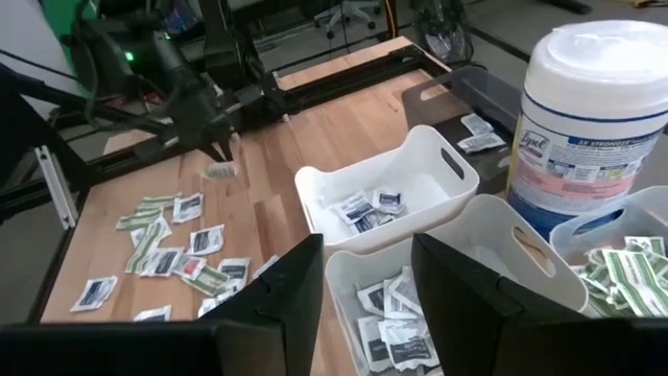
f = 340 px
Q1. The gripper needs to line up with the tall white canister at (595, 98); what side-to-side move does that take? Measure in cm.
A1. Right: 17.5 centimetres.

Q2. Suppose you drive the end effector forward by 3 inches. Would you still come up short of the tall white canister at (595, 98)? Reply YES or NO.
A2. YES.

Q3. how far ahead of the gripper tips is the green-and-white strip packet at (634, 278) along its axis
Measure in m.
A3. About 0.154 metres.

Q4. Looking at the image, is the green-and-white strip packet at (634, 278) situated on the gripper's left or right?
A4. Right.

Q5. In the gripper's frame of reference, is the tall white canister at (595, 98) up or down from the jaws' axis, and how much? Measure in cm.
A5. Up: 3.1 centimetres.

